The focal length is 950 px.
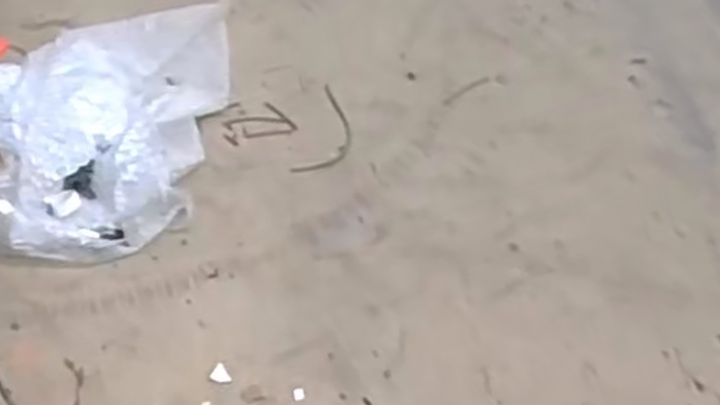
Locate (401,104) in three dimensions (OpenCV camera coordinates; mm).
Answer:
(48, -130, 1319)

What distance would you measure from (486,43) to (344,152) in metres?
0.322

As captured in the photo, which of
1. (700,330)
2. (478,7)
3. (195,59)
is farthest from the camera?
(478,7)

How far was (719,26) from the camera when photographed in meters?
1.579

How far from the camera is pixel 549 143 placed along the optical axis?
1331mm

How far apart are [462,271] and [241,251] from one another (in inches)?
9.75

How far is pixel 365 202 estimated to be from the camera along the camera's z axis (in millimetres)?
1172

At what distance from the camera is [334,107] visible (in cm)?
128.0

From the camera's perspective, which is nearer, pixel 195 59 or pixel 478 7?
pixel 195 59

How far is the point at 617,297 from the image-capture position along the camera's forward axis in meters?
1.150

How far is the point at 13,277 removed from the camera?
3.217 feet

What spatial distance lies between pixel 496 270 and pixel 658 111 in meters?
0.422

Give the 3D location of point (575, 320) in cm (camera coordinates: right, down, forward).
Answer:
(22.1, 12.8, 108.9)

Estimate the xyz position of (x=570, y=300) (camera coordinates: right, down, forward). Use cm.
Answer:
(22.0, 10.8, 110.6)

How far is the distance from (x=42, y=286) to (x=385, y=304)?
0.376m

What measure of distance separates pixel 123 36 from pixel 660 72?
29.56 inches

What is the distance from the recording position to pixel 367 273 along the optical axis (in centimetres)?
109.7

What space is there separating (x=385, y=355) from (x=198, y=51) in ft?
1.707

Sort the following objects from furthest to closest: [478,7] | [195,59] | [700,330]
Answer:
[478,7]
[195,59]
[700,330]

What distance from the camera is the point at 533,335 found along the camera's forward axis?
3.476ft

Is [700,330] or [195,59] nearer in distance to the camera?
[700,330]

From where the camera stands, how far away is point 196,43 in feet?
4.290
